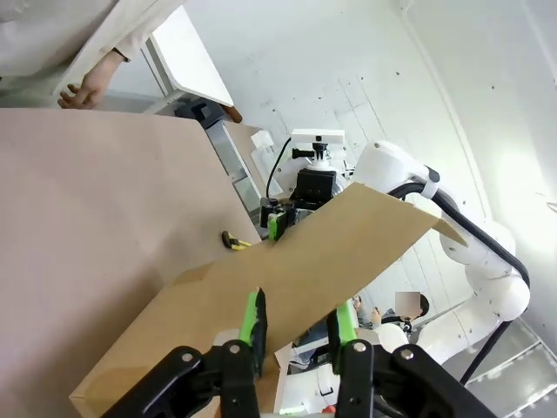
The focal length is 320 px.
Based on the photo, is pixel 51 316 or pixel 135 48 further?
pixel 135 48

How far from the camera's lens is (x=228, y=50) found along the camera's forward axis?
98.24 inches

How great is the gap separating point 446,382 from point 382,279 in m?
3.549

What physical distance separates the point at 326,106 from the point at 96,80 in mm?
2770

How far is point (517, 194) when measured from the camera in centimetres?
225.0

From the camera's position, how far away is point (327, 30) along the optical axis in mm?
2737

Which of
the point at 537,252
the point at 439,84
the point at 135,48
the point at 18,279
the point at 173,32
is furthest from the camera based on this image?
the point at 439,84

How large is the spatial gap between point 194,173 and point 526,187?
2649 mm

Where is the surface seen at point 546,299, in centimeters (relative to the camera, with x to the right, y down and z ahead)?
(261.2, 83.2, 219.4)

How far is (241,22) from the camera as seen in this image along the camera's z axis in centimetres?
209.8

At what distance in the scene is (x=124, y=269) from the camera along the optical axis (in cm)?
34.2

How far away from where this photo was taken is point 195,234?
538 mm

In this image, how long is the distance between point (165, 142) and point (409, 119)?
2929 mm

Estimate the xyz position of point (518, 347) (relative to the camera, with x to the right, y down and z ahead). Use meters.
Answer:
(2.507, 1.400, 2.397)

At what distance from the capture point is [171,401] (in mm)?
91

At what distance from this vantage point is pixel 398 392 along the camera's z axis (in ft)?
0.333

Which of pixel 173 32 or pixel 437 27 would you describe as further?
pixel 437 27

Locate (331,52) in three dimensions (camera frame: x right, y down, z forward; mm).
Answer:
(519, -1584, 2802)

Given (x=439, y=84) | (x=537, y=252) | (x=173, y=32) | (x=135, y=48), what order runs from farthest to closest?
(x=439, y=84)
(x=537, y=252)
(x=173, y=32)
(x=135, y=48)

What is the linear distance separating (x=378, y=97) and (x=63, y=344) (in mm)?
3186

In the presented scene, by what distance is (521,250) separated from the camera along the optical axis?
2507 millimetres

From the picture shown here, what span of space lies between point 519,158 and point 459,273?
1.761 meters
